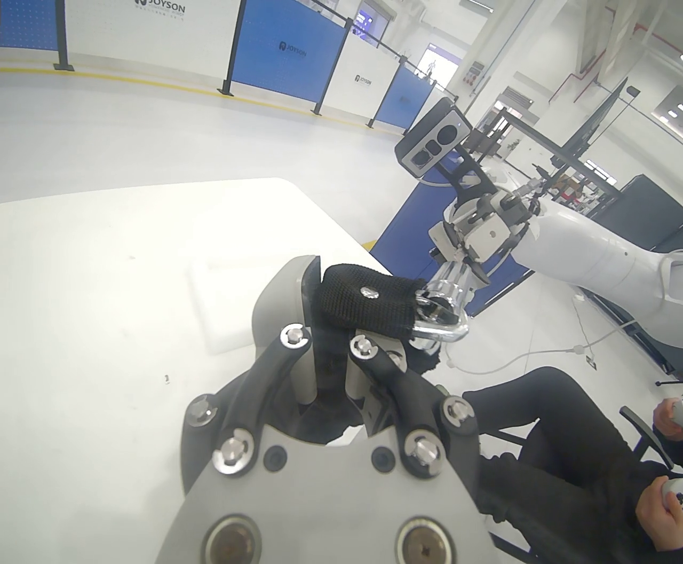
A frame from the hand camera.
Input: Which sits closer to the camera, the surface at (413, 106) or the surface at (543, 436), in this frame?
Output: The surface at (543, 436).
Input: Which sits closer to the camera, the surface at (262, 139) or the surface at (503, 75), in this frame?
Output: The surface at (262, 139).
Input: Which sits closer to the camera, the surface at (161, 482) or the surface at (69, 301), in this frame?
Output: The surface at (161, 482).
